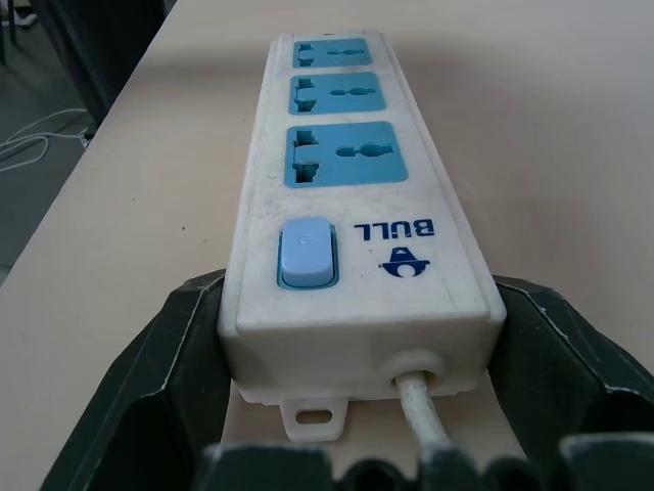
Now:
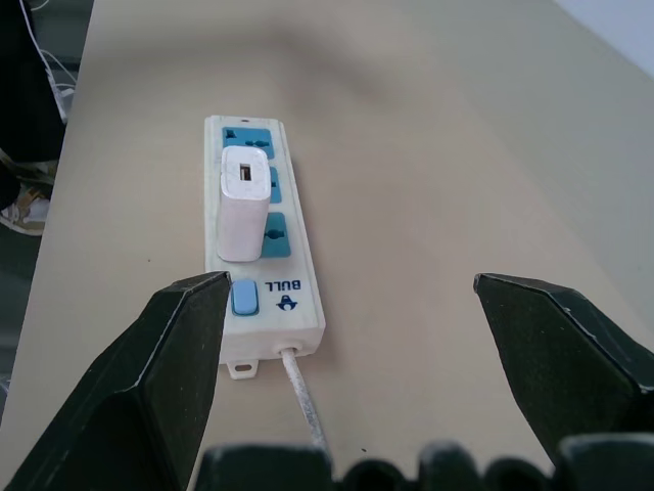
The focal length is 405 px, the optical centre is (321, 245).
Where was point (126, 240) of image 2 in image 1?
[149, 203]
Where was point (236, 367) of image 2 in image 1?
[299, 415]
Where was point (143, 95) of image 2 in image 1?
[210, 56]
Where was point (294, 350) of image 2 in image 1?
[428, 378]
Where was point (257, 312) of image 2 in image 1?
[334, 282]
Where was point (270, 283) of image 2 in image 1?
[365, 226]
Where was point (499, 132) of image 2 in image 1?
out of view
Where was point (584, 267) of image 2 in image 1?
out of view
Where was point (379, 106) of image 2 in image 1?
[528, 33]
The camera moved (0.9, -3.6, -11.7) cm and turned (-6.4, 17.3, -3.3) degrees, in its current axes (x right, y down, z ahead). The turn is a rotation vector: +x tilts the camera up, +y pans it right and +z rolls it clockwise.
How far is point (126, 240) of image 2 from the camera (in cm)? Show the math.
Match in image 1: (149, 203)
Lens distortion: small
Corrected for the turn = (149, 203) rotated by (6.4, -17.3, 3.3) degrees = (-24, 126)
Disparity in x = -24 − 126 = -150 px
Pixels from centre = -24 − 321 = -345 px
Depth = (focal length × move right − pixels from centre × move ahead) / disparity = (405 × 0.9 − (-345) × (-11.7)) / (-150) = (364.5 − 4036.5) / (-150) = -3672 / (-150) = 24.5 cm
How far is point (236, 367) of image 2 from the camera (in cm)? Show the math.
Match in image 1: (299, 415)
Lens distortion: small
Corrected for the turn = (299, 415) rotated by (6.4, -17.3, 3.3) degrees = (165, 368)
Disparity in x = 165 − 236 = -71 px
Pixels from centre = 165 − 321 = -156 px
Depth = (focal length × move right − pixels from centre × move ahead) / disparity = (405 × 0.9 − (-156) × (-11.7)) / (-71) = (364.5 − 1825.2) / (-71) = -1460.7 / (-71) = 20.6 cm
